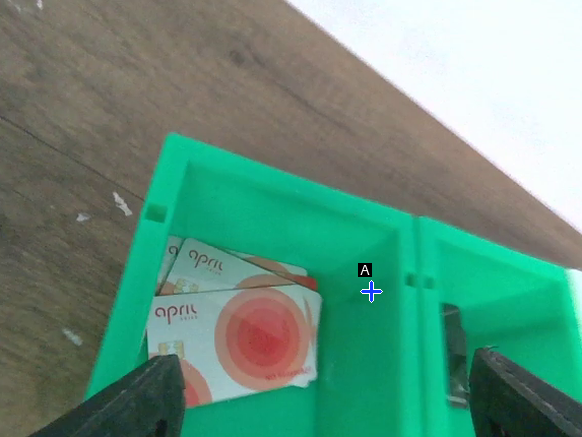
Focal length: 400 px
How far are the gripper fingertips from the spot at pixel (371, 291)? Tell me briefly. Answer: About 10.7 centimetres straight-line.
